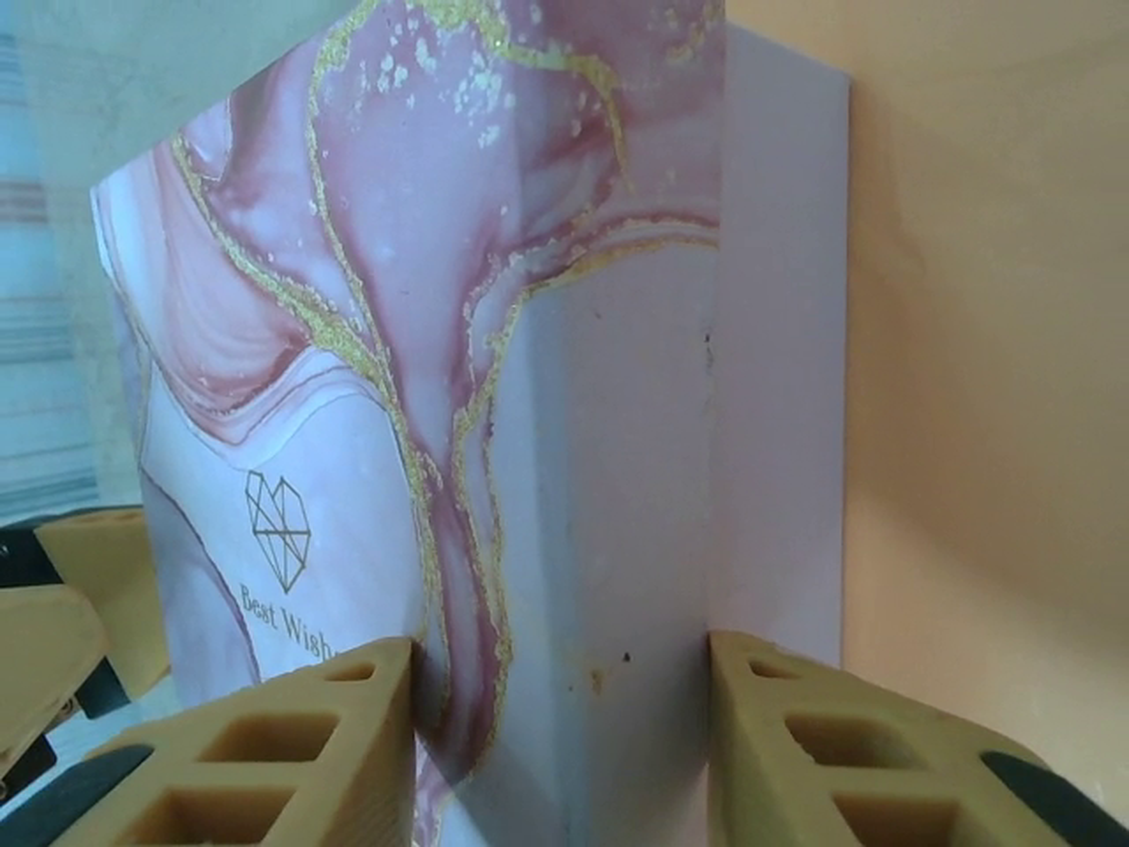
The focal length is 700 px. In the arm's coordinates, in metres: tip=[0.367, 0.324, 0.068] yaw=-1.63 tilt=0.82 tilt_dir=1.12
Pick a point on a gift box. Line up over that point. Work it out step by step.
Gift box: at (477, 313)
Where the gripper would land: (565, 670)
Gap right in the image ≈ 0.009 m (as if seen from straight overhead; perspective puts the point's pixel left of the landing spot)
Gap up in the image ≈ 0.049 m
Image right, in the arm's axes = (cos(yaw), sin(yaw)) = (cos(-1.63), sin(-1.63)) = (-0.059, -0.998)
Image up, in the arm's axes = (-sin(yaw), cos(yaw)) = (0.998, -0.059)
Move = gap right * image right + gap up * image up = 0.009 * (-0.059, -0.998) + 0.049 * (0.998, -0.059) = (0.048, -0.012) m
Target = tip + move = (0.367, 0.324) + (0.048, -0.012) = (0.415, 0.312) m
Length of the move = sqrt(0.048^2 + (-0.012)^2) = 0.049 m
Lined up to begin with (within 0.02 m)? 0.049 >= 0.02, so no
